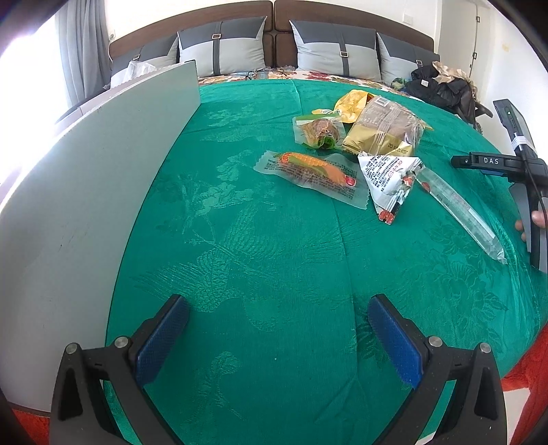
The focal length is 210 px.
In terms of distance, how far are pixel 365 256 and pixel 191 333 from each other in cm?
11.9

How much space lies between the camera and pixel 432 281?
0.117 metres

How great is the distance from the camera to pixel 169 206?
16.4 centimetres

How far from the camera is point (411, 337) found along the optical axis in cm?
6.6

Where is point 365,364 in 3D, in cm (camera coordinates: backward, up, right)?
(-9.0, -6.9, 4.7)

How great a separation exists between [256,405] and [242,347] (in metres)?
0.033

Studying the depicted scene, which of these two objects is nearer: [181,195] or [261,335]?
[261,335]

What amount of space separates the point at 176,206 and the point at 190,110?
23.7 cm

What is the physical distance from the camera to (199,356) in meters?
0.094

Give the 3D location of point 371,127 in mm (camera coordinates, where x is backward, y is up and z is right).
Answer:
(-174, 107, 93)

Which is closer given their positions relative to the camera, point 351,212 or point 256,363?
point 256,363

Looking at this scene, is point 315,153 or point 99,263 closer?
point 99,263

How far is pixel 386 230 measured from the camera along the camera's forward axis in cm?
14.5

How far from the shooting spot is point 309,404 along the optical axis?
0.079 meters

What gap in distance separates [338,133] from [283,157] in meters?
0.092

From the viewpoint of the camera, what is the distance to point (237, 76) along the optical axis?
86.6 centimetres

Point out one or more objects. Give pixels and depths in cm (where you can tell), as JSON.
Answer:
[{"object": "long clear tube pack", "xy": [459, 212]}, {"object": "big gold bag", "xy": [384, 132], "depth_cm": 16.7}, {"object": "white triangular pack", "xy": [389, 180], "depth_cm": 13.5}, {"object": "green cloth", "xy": [260, 246], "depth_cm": 13.8}, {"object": "small green-edged pack", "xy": [319, 132], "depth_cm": 19.8}, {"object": "corn packet", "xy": [310, 174], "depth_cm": 16.5}]

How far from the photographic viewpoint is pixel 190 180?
18.5 centimetres
